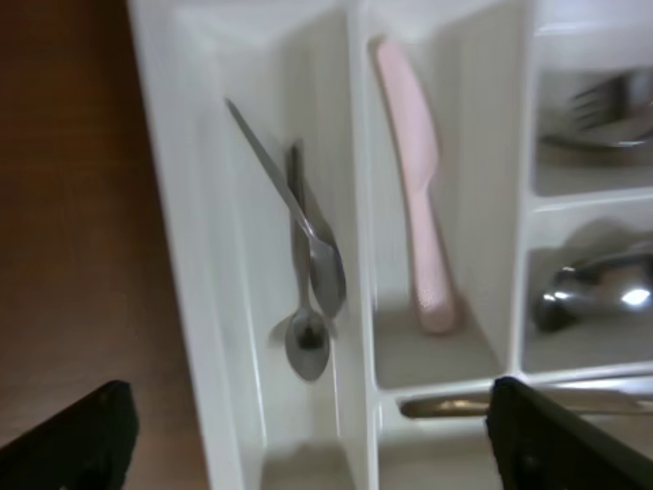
Depth to the pale pink plastic knife located at (415, 204), please. Tell me briefly. The depth is 26.2 cm.
Depth to the point at (324, 304), please. Tell me briefly. The depth is 26.1 cm.
Depth to the point at (404, 95), please. Tell me briefly. The depth is 24.4 cm.
Depth to the point at (289, 321), please. Tell me briefly. The depth is 27.7 cm.
